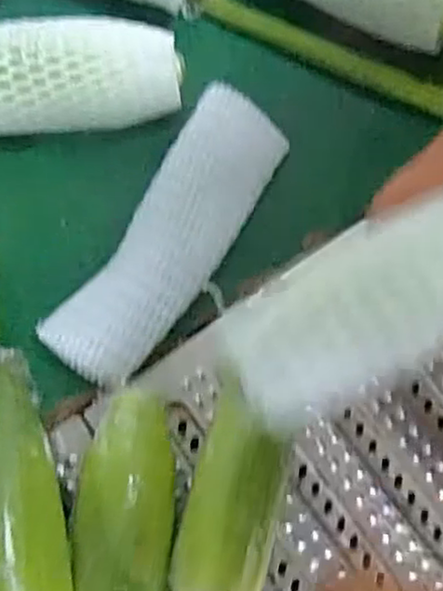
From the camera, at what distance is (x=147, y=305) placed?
0.446 meters

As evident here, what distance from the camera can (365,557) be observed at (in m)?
0.430

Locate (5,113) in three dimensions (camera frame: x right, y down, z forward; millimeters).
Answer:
(-144, -121, 468)

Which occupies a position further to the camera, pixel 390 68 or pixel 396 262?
pixel 390 68

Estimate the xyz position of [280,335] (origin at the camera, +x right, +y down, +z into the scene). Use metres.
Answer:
(0.026, 0.018, 0.293)

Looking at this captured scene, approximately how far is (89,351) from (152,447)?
77mm

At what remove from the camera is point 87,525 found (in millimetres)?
367

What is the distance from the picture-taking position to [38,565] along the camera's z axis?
1.104 feet

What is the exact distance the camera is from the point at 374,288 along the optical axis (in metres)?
0.302

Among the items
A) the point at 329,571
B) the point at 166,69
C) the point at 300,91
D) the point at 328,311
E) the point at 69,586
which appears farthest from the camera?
the point at 300,91

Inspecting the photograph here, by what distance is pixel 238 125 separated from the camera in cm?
48.3

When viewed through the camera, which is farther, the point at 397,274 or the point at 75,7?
the point at 75,7

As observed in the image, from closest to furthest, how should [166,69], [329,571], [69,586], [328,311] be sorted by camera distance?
[328,311]
[69,586]
[329,571]
[166,69]

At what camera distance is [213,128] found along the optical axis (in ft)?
1.575

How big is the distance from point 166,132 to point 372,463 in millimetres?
277

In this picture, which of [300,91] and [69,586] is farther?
[300,91]

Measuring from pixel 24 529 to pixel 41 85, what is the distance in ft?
0.925

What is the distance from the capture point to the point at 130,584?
0.366 m

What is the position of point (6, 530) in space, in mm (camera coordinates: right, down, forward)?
(-112, 122, 344)

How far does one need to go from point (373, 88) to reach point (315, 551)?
0.341 metres

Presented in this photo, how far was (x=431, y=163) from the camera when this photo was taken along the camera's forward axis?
1.084ft

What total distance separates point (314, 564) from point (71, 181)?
0.316 meters

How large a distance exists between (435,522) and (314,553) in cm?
8.2
